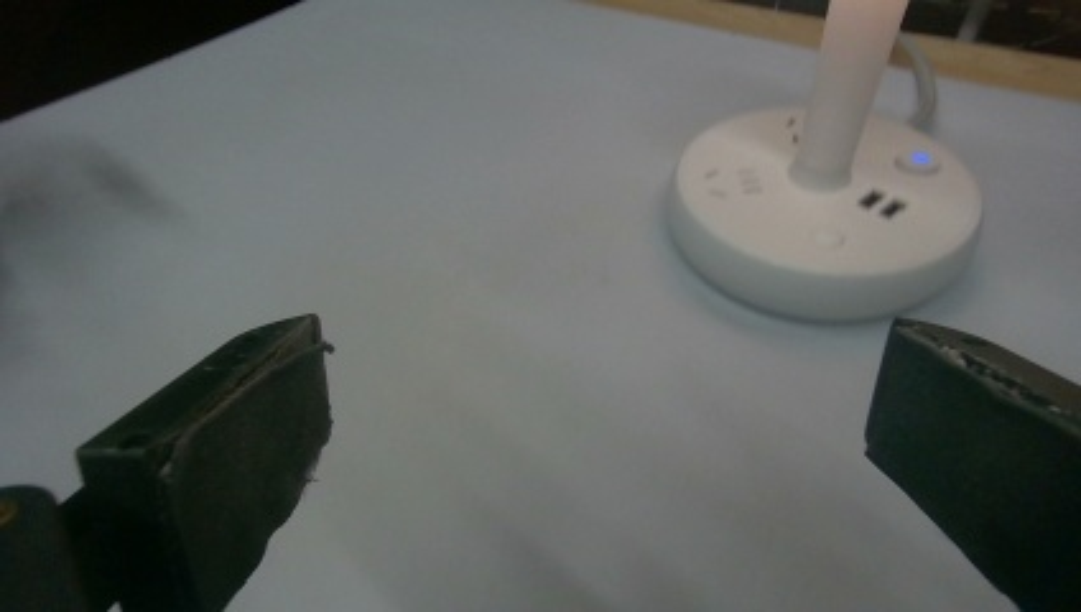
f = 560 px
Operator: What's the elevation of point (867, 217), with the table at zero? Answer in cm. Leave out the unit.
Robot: 3.0
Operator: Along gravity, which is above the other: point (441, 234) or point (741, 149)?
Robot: point (741, 149)
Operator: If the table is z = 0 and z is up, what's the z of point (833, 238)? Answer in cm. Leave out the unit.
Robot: 3.0
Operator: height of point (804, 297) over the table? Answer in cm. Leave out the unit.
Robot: 1.8
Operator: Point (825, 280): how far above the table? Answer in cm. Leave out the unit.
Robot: 2.6
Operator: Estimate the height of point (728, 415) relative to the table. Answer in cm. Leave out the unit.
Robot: 0.0
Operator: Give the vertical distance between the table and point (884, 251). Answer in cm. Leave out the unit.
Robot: 2.9
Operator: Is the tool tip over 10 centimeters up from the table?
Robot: no
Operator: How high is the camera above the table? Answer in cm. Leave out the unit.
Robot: 17.3
